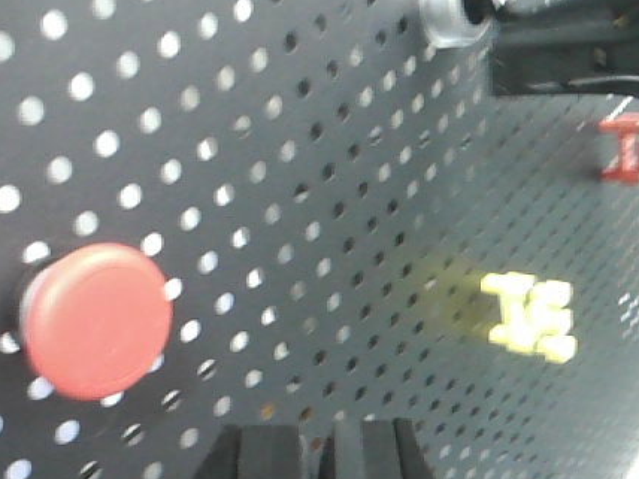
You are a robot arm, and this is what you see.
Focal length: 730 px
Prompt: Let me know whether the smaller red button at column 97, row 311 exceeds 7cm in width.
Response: no

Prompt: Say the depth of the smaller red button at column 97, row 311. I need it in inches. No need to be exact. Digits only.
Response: 8

